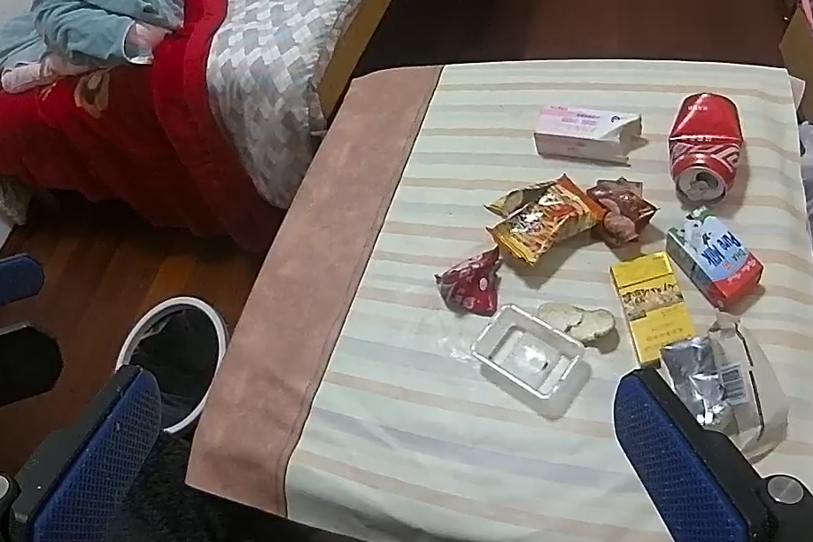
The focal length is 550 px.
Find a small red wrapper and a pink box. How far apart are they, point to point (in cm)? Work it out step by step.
Small red wrapper: pixel (468, 282), depth ≈ 51.3 cm
Pink box: pixel (586, 129), depth ≈ 55.4 cm
Gap across the image ≈ 20.7 cm
Depth gap = 55.4 − 51.3 = 4.1 cm
Total distance = √(gap across the image² + depth gap²) = √(20.7² + 4.1²) = 21.1 cm
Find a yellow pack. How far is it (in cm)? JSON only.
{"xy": [653, 306], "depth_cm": 43.6}
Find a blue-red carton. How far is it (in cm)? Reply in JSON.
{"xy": [716, 258], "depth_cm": 41.7}
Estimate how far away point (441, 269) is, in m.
0.56
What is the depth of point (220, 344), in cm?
80.5
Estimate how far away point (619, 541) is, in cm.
34.1
